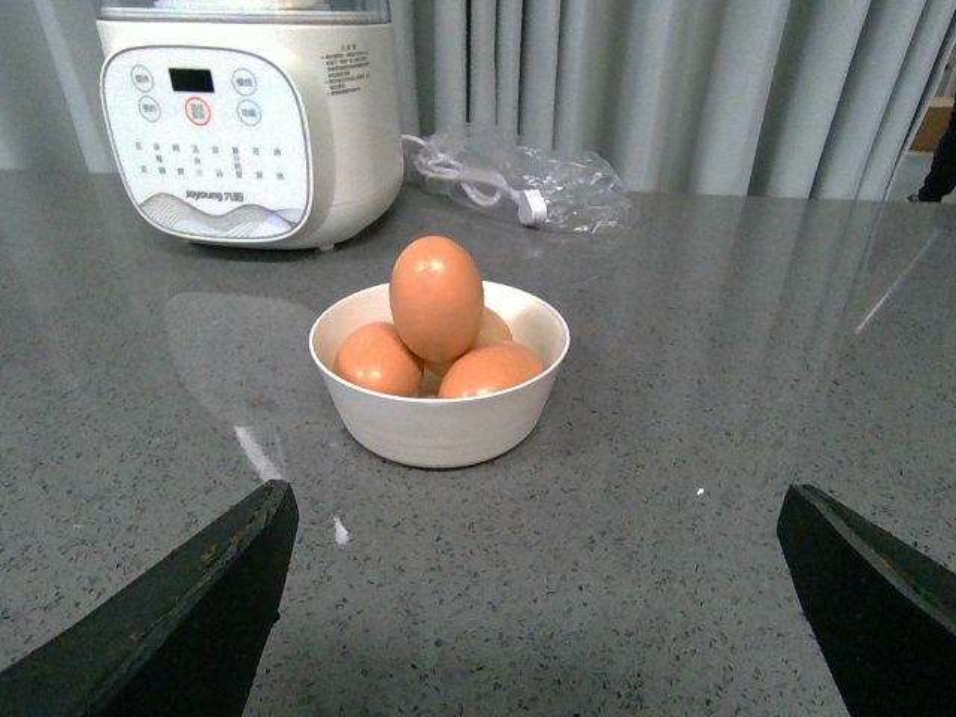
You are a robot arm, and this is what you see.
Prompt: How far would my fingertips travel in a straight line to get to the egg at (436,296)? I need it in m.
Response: The fingertips are 0.163 m from the egg at (436,296).

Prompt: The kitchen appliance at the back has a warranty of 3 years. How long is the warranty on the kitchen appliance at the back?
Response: Its warranty is 3 years.

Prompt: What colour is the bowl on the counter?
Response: The bowl is white.

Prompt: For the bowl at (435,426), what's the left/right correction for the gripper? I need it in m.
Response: 0.026 m to the left or so.

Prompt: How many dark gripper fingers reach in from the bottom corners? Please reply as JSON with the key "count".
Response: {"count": 2}

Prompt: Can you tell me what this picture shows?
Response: A bowl of eggs sits on a speckled countertop, with a kitchen appliance, a plastic-wrapped power cord and a curtain behind it.

